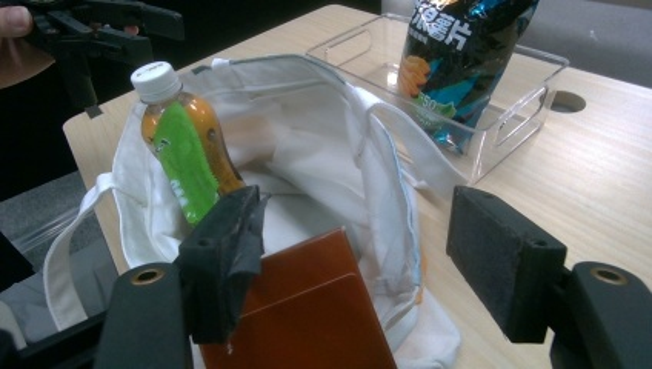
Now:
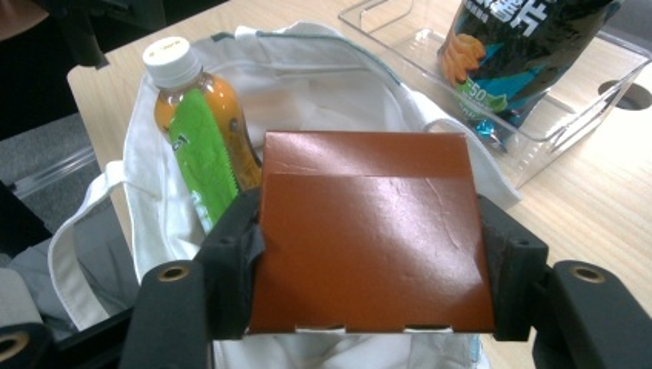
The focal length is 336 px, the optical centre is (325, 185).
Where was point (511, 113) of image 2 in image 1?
[461, 119]
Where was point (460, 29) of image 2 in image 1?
[408, 53]
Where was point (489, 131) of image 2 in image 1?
[445, 137]
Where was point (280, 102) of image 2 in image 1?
[257, 126]
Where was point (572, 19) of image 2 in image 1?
[492, 32]
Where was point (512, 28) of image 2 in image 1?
[447, 45]
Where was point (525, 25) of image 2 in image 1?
[456, 41]
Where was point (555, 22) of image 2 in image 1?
[479, 36]
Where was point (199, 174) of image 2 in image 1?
[177, 164]
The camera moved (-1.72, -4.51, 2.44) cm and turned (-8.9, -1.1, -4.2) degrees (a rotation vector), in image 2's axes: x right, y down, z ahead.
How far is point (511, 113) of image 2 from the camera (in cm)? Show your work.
Same point in image 1: (461, 119)
Lens distortion: small
Without the rotation = (461, 119) rotated by (8.9, 1.1, 4.2) degrees = (481, 73)
Disparity in y = 73 − 113 = -40 px
Pixels from centre = 73 − 185 = -112 px
Depth = (focal length × move down − pixels from centre × move ahead) ÷ disparity = (336 × (-4.51) − (-112) × 2.44) ÷ (-40) = (-1515.36 − (-273.28)) ÷ (-40) = -1242.08 ÷ (-40) = 31.1 cm
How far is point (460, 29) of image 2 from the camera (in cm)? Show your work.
Same point in image 1: (408, 53)
Lens distortion: small
Without the rotation = (408, 53) rotated by (8.9, 1.1, 4.2) degrees = (434, -5)
Disparity in y = -5 − 29 = -34 px
Pixels from centre = -5 − 185 = -190 px
Depth = (focal length × move down − pixels from centre × move ahead) ÷ disparity = (336 × (-4.51) − (-190) × 2.44) ÷ (-34) = (-1515.36 − (-463.6)) ÷ (-34) = -1051.76 ÷ (-34) = 30.9 cm
